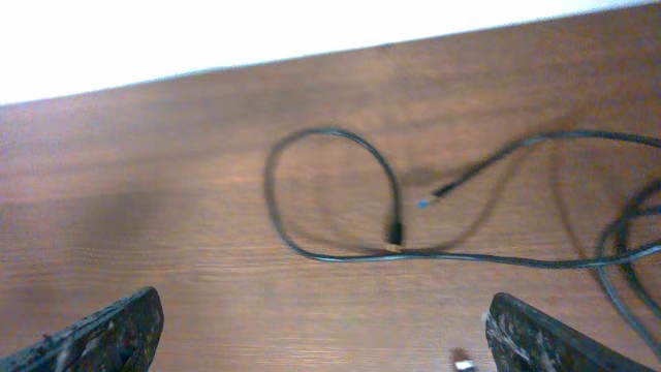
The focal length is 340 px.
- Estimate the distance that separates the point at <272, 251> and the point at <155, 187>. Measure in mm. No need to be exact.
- 166 mm.
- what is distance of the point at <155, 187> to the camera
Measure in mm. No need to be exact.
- 391 mm.
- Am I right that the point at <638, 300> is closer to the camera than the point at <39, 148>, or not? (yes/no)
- Yes.
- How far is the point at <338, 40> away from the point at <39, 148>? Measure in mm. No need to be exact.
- 419 mm.
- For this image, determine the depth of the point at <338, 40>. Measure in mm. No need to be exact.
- 371 mm.
